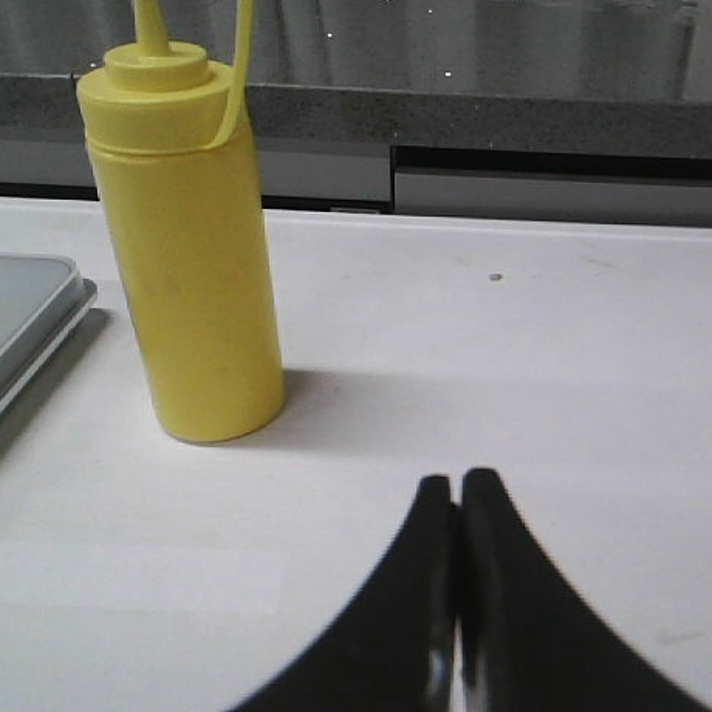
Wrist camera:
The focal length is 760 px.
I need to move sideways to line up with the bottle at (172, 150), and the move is 110 mm left.
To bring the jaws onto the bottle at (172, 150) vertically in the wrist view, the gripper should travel 31 mm up.
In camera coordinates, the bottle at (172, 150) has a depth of 284 mm.
